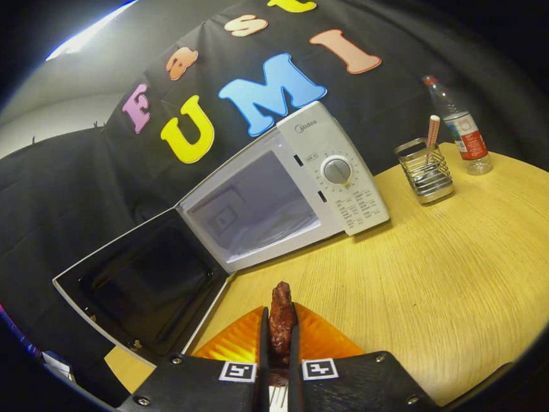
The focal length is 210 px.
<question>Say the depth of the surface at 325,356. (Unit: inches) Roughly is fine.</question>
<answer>~3 inches</answer>
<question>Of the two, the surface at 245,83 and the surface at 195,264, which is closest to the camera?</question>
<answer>the surface at 195,264</answer>
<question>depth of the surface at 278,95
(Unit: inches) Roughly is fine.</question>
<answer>~26 inches</answer>
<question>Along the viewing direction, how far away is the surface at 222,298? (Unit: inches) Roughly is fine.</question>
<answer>~15 inches</answer>
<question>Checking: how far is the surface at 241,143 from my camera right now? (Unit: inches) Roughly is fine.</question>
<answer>~31 inches</answer>
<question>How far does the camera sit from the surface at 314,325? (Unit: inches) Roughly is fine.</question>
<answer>~4 inches</answer>
